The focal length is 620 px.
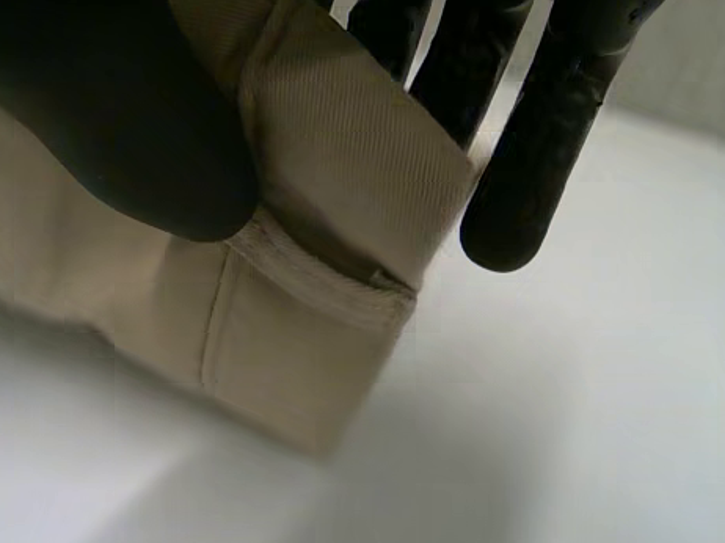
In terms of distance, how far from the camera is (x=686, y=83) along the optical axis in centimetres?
61.4

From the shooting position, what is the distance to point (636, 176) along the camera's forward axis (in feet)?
1.720

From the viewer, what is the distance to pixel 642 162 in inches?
21.98

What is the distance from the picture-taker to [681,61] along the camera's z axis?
0.609 metres

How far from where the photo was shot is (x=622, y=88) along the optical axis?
25.30 inches
